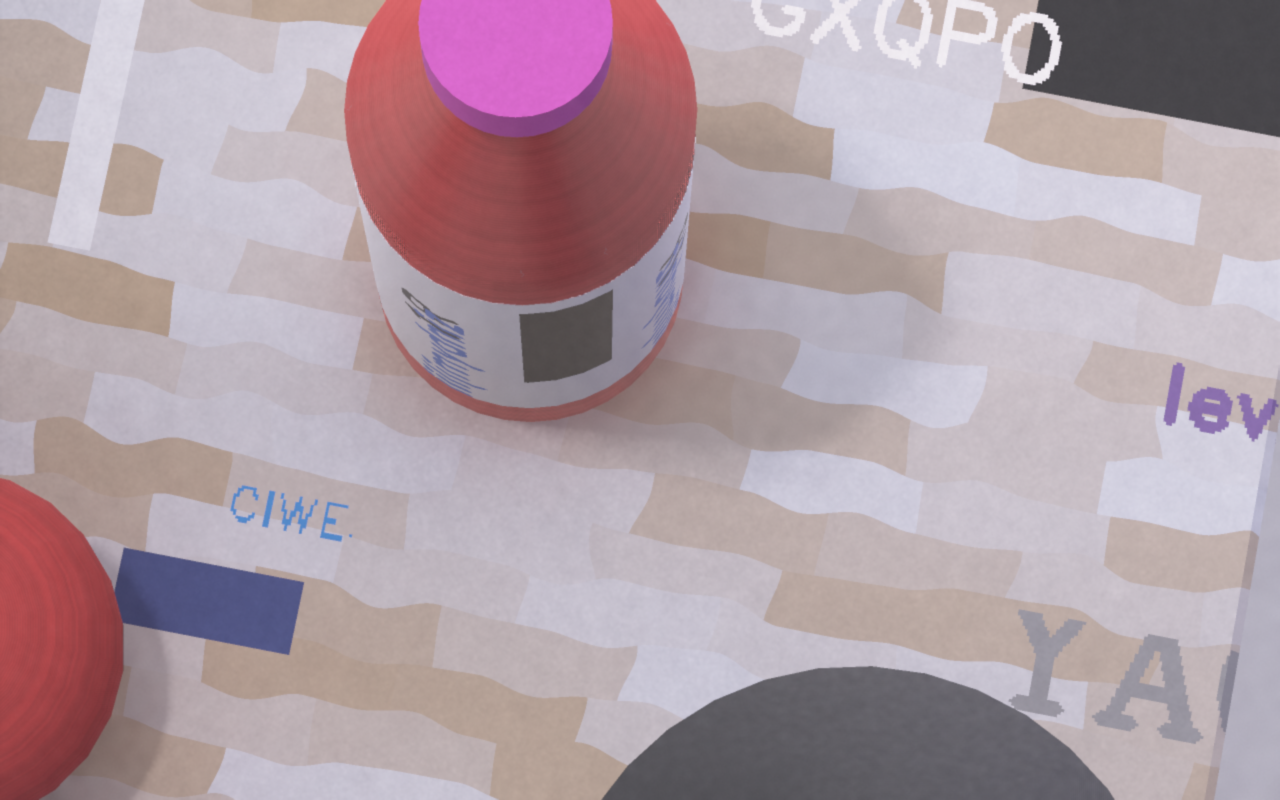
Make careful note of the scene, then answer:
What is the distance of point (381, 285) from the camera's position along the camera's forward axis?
89.4 centimetres

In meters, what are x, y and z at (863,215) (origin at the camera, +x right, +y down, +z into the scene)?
(0.043, -0.035, 0.946)

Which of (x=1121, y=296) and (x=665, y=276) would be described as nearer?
(x=665, y=276)

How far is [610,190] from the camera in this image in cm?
80.0

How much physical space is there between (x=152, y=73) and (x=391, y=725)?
134mm

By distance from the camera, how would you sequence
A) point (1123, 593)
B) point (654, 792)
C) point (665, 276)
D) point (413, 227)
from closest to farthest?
1. point (654, 792)
2. point (413, 227)
3. point (665, 276)
4. point (1123, 593)

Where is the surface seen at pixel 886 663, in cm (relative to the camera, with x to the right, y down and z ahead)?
(4.6, 5.0, 93.0)

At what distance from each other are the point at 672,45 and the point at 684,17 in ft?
0.46

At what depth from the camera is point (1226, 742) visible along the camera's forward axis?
1619mm

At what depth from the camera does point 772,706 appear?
685 millimetres

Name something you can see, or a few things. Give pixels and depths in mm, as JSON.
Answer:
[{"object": "bottle", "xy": [524, 193], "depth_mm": 793}]

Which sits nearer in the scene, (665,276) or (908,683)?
(908,683)

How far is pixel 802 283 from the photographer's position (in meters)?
0.94

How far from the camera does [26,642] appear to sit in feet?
2.86

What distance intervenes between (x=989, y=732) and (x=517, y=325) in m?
0.19

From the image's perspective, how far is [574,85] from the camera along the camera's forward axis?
762mm

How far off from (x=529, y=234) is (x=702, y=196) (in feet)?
0.48

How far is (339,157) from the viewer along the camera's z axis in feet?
3.11
